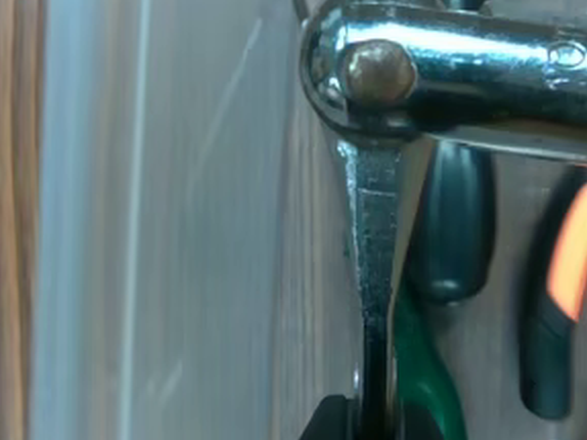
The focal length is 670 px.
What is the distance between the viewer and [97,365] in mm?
197

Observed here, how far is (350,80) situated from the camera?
0.076 meters

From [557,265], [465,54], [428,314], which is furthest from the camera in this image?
[428,314]

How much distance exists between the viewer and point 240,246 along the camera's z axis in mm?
187

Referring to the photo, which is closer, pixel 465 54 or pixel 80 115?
pixel 465 54

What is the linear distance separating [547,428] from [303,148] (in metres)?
0.103

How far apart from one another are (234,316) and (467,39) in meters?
0.131

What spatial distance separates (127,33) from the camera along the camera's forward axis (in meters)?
0.186

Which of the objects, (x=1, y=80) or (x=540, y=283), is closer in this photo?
(x=540, y=283)

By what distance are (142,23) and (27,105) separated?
0.040m

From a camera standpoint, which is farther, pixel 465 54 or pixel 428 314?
pixel 428 314

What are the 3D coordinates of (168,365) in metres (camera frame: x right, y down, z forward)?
(-0.034, 0.041, 0.194)

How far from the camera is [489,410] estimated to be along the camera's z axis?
181 mm

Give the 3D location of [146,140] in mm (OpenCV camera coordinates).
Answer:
(-40, -22, 188)

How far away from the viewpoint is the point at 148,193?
19.0 cm

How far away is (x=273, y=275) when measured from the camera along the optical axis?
0.612 ft

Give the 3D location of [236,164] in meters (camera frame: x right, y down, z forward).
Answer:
(-0.015, -0.015, 0.185)

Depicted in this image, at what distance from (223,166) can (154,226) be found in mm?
26

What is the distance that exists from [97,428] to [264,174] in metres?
0.087

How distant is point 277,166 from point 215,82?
28 mm

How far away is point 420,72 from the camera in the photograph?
0.074 metres

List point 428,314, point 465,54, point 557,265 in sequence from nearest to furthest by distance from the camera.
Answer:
point 465,54 → point 557,265 → point 428,314

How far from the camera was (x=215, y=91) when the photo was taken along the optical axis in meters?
0.184
